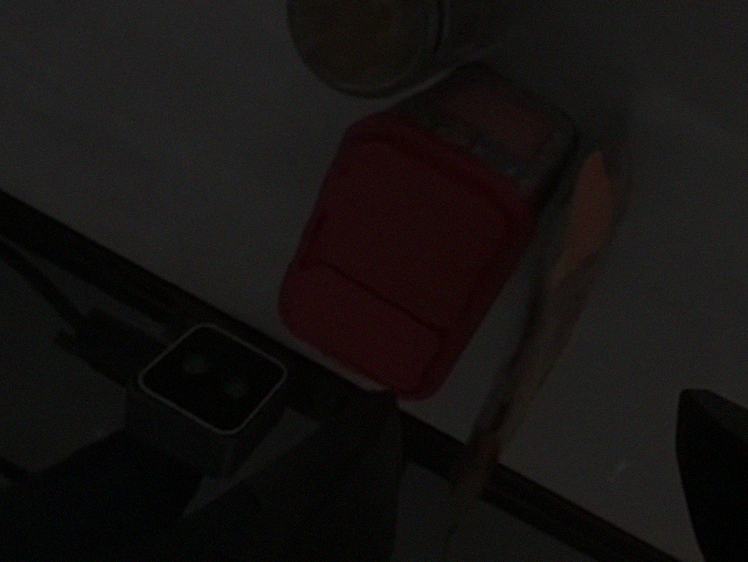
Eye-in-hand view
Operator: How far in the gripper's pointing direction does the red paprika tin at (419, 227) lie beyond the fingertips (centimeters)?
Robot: It's 6.3cm.
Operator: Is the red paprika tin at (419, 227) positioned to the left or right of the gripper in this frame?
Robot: left
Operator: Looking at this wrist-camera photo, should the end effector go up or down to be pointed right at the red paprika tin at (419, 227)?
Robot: Move up in the image.
